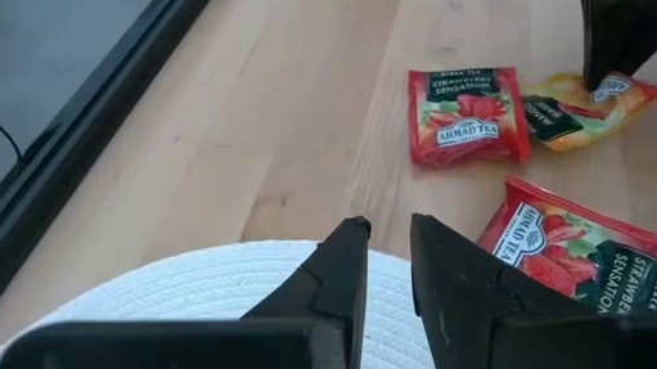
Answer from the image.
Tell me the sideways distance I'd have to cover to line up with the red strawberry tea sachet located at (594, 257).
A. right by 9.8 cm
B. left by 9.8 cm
A

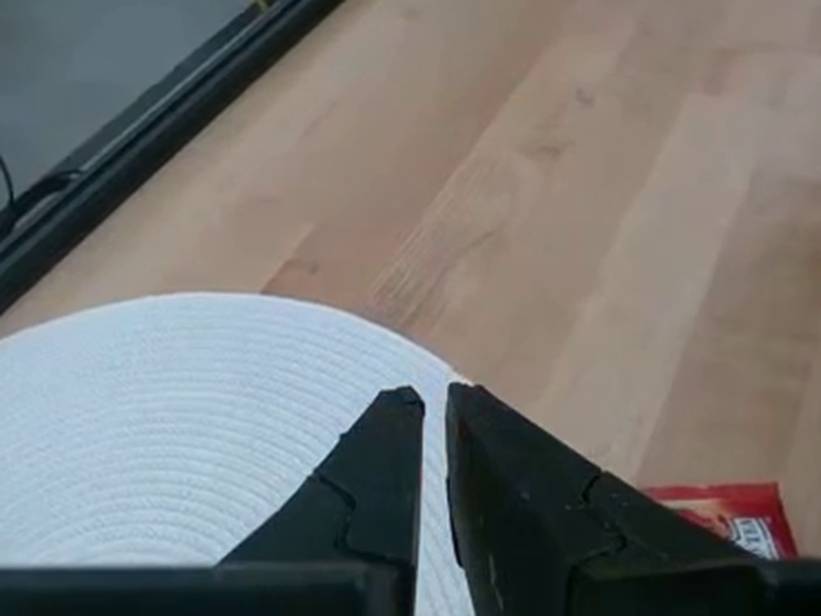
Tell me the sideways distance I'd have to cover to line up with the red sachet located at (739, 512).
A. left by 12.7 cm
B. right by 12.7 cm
B

